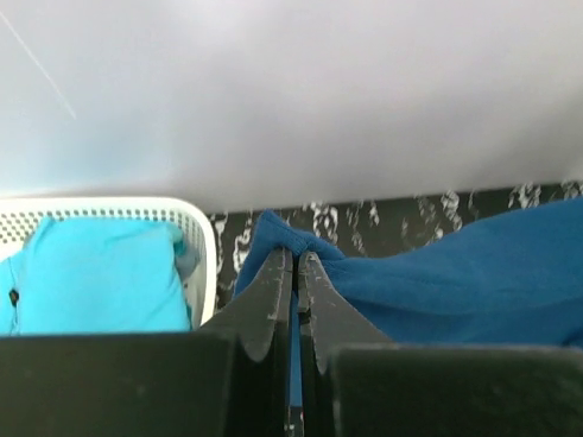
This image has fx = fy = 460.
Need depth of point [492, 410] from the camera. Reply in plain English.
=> It's 32 millimeters away.
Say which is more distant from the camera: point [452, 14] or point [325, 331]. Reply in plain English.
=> Point [452, 14] is deeper.
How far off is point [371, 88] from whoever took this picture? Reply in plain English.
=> Maybe 529 millimeters.
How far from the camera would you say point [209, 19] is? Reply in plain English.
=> Close to 421 millimeters.
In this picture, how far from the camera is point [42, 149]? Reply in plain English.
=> Estimated at 539 millimeters.
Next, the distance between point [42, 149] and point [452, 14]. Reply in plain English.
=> Estimated: 477 millimeters.
